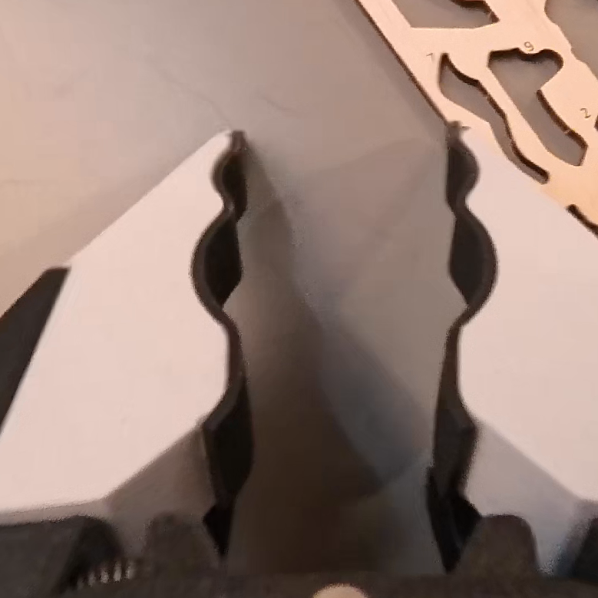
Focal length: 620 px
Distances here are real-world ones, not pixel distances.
### How far is the spot at (376, 78) located from the spot at (47, 492)?
Approximately 0.121m.

### between the spot at (47, 492) and the spot at (213, 289) which is further from camera
The spot at (213, 289).

### How far back from the lens is the spot at (354, 487)?
Estimated at 0.146m.

### Camera distance of the spot at (348, 256)?
Roughly 0.149m.

### Give me the depth of the spot at (123, 363).
I'd say 0.081m.

